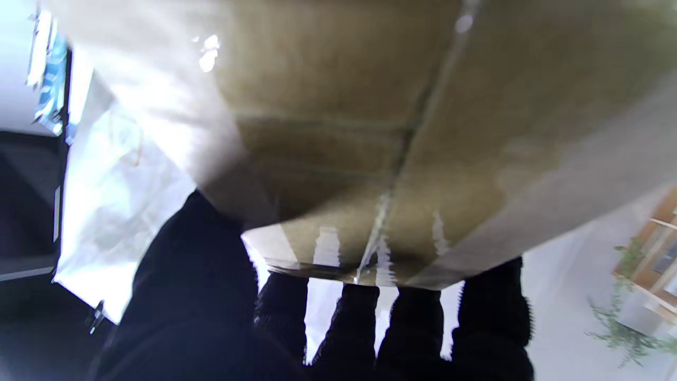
Input: Estimate the camera's range to the point at (52, 297).
Output: 2.87 m
Input: The point at (30, 160) or the point at (36, 324), which one's closer?
Output: The point at (36, 324)
Input: Say how far the point at (628, 263) is from the point at (93, 284).
Output: 1.34 m
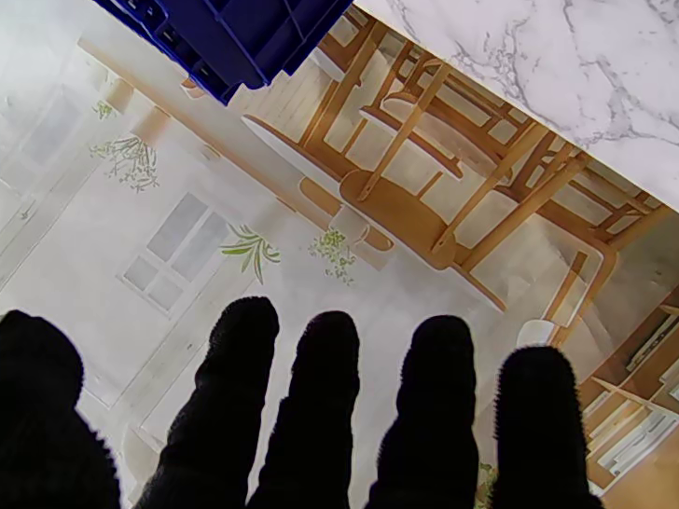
Input: Estimate the camera's range to the point at (618, 392).
Output: 0.66 m
Input: The point at (614, 421) or the point at (442, 25), which one's closer?
Output: The point at (442, 25)
Input: Say how far the point at (614, 421) is from the point at (646, 478).
Output: 0.08 m
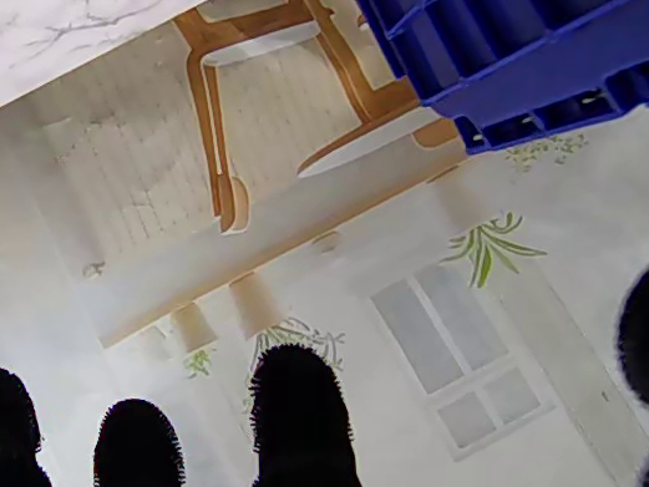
Input: Estimate the camera's range to the point at (313, 463).
Output: 0.12 m
Input: The point at (573, 389) or the point at (527, 52), which one's closer?
Output: The point at (527, 52)
Input: Say how far the point at (527, 52) is from the point at (108, 400).
Output: 0.44 m
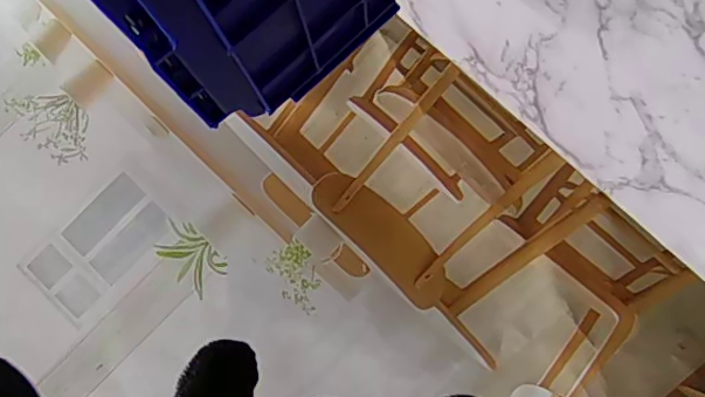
Input: Estimate the camera's range to the point at (575, 38).
Output: 0.33 m
Input: The point at (232, 38) or the point at (275, 329), which one's closer?
Output: The point at (232, 38)
Input: Say how far the point at (443, 130) is from the point at (133, 73).
Output: 0.33 m
